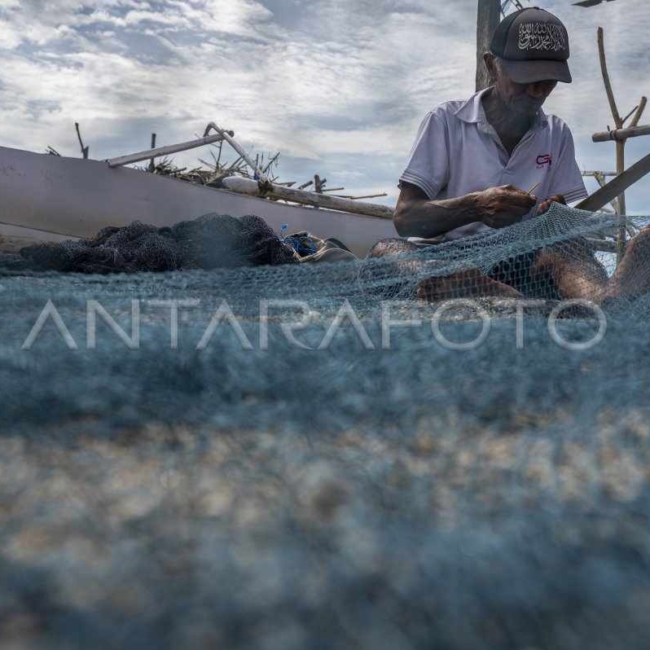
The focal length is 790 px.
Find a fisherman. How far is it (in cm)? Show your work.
Pixel: (498, 168)
Endpoints: (478, 292), (530, 6)
Size in pixels = sqrt((530 - 478)^2 + (292 - 6)^2) = 291 px
Real size ≈ 82.3 cm
Depth = focal length * real size / size in pixels = 790 * 82.3 / 291 = 223.4 cm
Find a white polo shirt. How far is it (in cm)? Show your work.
Pixel: (486, 160)
Endpoints: (410, 155), (577, 164)
Size in pixels = sqrt((577 - 410)^2 + (164 - 155)^2) = 167 px
Real size ≈ 48.5 cm
Depth = focal length * real size / size in pixels = 790 * 48.5 / 167 = 229.4 cm
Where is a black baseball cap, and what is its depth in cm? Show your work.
Pixel: (533, 46)
Endpoints: (502, 19), (571, 80)
Size in pixels = sqrt((571 - 502)^2 + (80 - 19)^2) = 92 px
Real size ≈ 24.4 cm
Depth = focal length * real size / size in pixels = 790 * 24.4 / 92 = 209.5 cm
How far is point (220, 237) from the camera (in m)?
2.390
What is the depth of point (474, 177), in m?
2.275
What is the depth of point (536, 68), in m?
2.084
